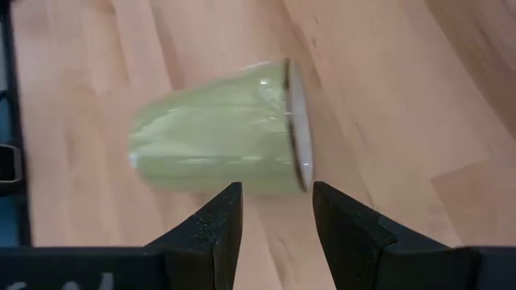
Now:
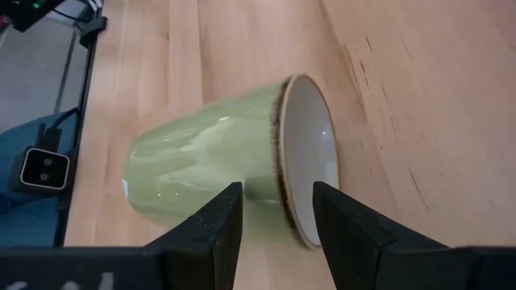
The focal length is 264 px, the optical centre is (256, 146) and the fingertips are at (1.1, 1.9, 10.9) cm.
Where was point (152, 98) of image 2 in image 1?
[109, 75]
